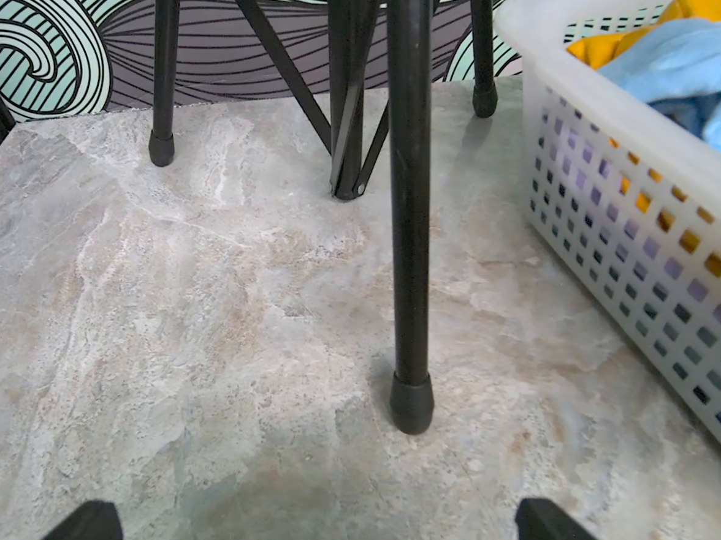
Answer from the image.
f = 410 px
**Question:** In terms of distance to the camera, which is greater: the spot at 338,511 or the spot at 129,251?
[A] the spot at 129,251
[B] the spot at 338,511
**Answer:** [A] the spot at 129,251

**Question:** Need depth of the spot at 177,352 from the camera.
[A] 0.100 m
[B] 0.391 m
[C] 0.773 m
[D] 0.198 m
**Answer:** [D] 0.198 m

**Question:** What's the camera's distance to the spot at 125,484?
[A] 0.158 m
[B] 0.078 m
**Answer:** [A] 0.158 m

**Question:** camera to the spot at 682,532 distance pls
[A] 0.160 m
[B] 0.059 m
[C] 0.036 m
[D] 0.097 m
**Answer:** [A] 0.160 m

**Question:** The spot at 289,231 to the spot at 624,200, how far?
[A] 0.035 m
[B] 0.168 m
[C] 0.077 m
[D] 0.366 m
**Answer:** [B] 0.168 m

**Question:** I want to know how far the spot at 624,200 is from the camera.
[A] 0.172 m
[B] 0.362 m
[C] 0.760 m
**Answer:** [A] 0.172 m

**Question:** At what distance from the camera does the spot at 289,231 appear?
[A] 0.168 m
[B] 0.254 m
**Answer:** [B] 0.254 m

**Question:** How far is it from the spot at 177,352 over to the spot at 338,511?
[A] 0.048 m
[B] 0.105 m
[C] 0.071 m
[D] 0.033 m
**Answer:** [B] 0.105 m

